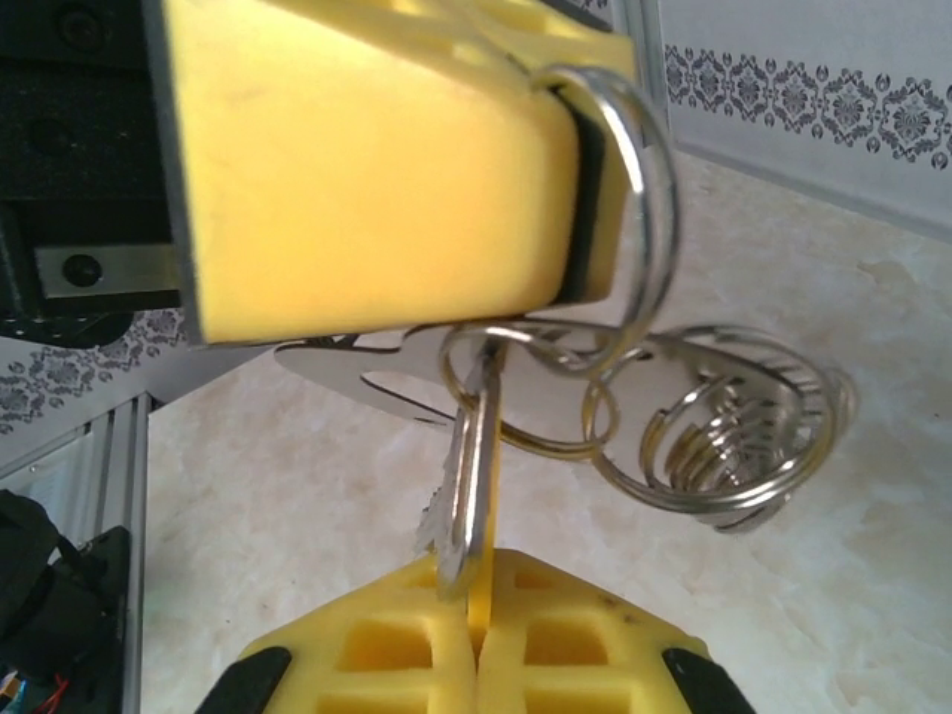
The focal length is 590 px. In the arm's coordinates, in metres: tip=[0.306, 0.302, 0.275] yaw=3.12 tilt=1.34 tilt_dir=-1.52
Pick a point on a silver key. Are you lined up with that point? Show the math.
Silver key: at (454, 521)
Where the gripper would land if lowered straight down: (480, 584)
Offset right in the image ≈ 0.004 m
Offset up in the image ≈ -0.007 m (measured in the arm's xy plane; from this camera angle, the point appears above the landing spot)
Image right, in the arm's axes = (cos(yaw), sin(yaw)) = (cos(3.12), sin(3.12)) = (-1.000, 0.022)
Image up, in the arm's axes = (-sin(yaw), cos(yaw)) = (-0.022, -1.000)
Move = offset right × image right + offset up × image up = 0.004 × (-1.000, 0.022) + (-0.007) × (-0.022, -1.000) = (-0.004, 0.007) m
Target = tip + move = (0.306, 0.302) + (-0.004, 0.007) = (0.302, 0.309) m
Length of the move = √((-0.004)² + 0.007²) = 0.008 m
Lined up (within 0.02 m)? 0.008 < 0.02, so yes
